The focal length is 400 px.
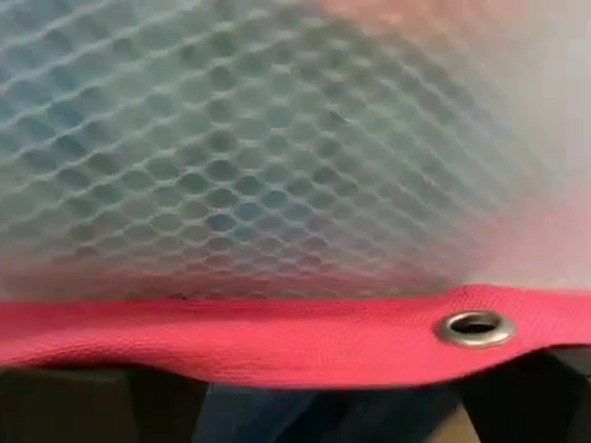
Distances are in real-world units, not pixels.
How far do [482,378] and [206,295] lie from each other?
59 millimetres

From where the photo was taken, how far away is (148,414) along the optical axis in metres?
0.06

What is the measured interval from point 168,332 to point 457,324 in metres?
0.05

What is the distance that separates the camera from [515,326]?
7.2 cm

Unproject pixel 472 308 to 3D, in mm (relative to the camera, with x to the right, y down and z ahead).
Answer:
(33, 16, 75)

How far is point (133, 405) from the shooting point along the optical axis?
5.5 cm

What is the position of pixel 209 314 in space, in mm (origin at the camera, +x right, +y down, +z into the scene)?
(-16, 17, 72)

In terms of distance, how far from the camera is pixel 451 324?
0.239 feet

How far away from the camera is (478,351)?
0.229 ft

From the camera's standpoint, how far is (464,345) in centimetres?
7.0

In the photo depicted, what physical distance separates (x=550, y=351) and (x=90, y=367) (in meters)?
0.07

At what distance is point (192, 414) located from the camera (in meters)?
0.08

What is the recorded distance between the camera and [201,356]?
64 millimetres

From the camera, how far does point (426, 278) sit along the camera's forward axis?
8.0cm

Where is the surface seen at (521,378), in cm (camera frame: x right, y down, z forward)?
(4.0, 2.8, 7.1)
